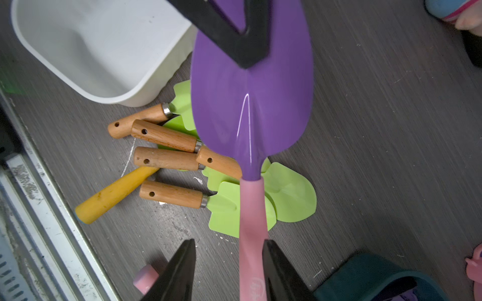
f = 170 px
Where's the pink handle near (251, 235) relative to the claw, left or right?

Right

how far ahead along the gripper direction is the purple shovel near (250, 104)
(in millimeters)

39 millimeters

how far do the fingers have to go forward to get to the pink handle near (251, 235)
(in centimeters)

1.2 centimeters

